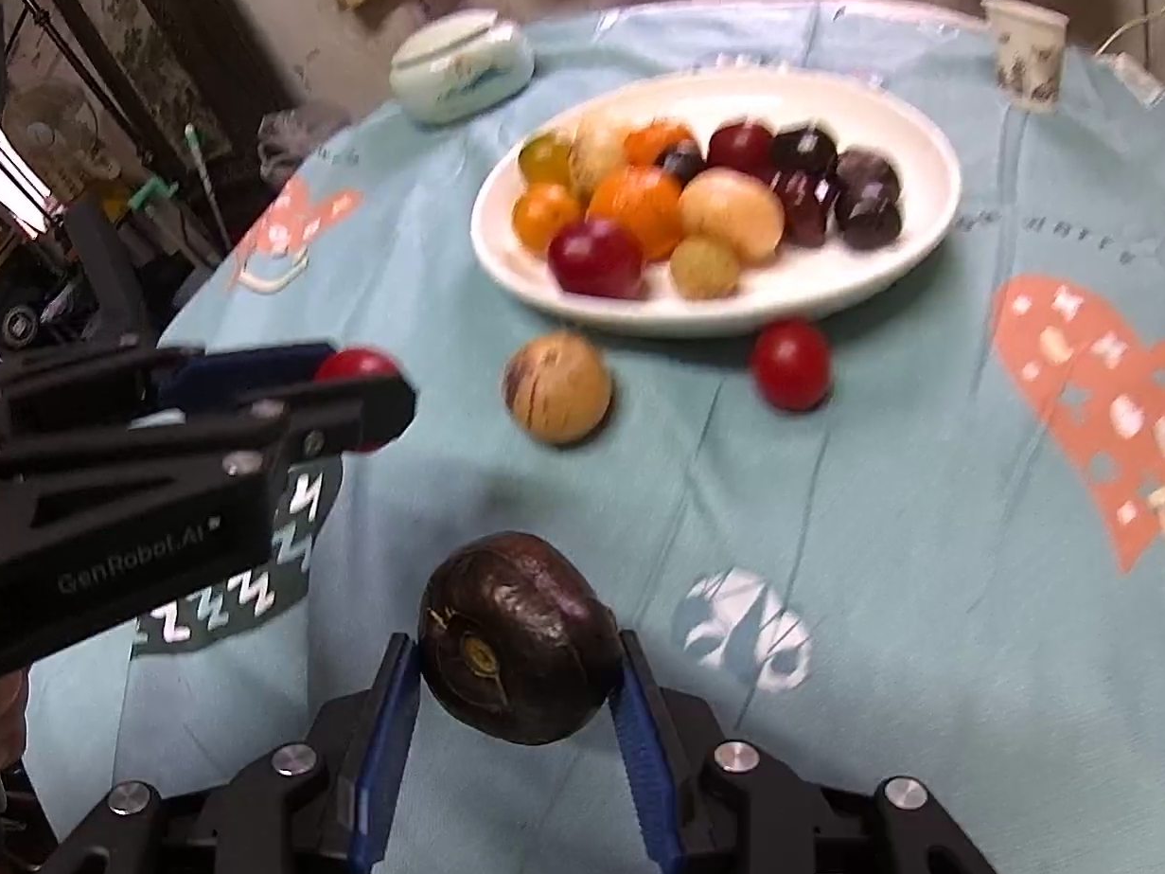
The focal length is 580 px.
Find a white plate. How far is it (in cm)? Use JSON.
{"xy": [922, 162], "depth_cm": 19.8}
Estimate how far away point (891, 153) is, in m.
0.219
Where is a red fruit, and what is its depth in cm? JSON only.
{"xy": [790, 359], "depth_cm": 18.1}
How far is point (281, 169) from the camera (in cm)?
108.1
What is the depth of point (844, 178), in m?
0.207
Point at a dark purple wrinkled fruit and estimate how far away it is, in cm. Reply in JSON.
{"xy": [517, 636], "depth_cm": 10.4}
